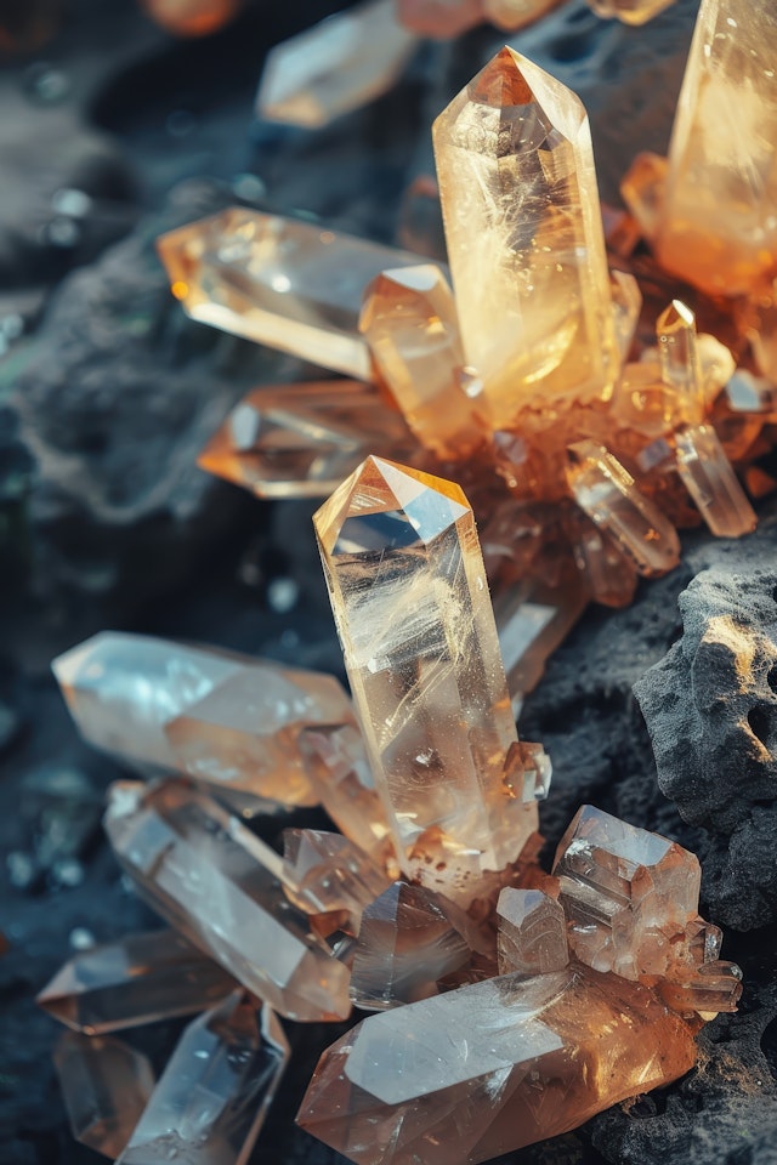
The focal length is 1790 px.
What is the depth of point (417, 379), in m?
0.28
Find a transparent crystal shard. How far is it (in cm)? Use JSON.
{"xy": [424, 672], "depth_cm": 23.9}
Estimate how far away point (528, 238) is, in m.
0.26
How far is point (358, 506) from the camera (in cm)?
23.1
